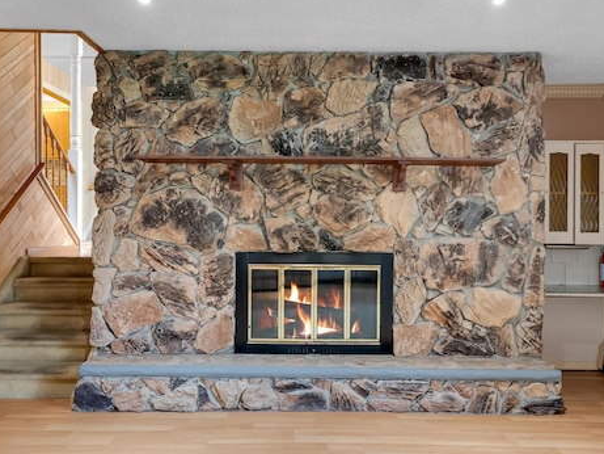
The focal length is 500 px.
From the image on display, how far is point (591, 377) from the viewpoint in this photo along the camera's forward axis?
385 cm

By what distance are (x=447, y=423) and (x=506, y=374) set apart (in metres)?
0.48

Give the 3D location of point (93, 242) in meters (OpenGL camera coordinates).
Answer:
(-1.38, -0.10, -3.38)

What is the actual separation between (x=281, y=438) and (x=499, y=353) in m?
1.55

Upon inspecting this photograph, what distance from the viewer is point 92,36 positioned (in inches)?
125

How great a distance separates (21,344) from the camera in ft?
12.0

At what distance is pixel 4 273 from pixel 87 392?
5.41 ft

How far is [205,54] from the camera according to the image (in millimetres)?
3381

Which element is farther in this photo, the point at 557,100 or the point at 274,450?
the point at 557,100

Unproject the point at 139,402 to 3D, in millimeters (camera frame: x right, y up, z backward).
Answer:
(-1001, -1081, -3130)

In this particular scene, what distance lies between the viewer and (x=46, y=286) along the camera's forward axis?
418 cm

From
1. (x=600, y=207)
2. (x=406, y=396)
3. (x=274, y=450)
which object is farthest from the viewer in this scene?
(x=600, y=207)

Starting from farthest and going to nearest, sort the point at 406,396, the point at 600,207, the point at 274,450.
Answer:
the point at 600,207 > the point at 406,396 > the point at 274,450

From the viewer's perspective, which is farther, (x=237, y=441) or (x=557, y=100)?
(x=557, y=100)

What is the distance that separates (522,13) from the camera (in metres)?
2.69

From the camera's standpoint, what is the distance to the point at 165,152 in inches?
132

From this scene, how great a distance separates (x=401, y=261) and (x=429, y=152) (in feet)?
2.42

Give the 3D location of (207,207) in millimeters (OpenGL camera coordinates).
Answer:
(-621, 125, -3340)

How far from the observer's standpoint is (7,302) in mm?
4100

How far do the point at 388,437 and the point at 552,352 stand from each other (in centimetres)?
213

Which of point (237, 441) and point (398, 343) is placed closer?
point (237, 441)

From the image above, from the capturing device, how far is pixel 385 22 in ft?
9.31

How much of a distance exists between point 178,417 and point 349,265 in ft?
4.62
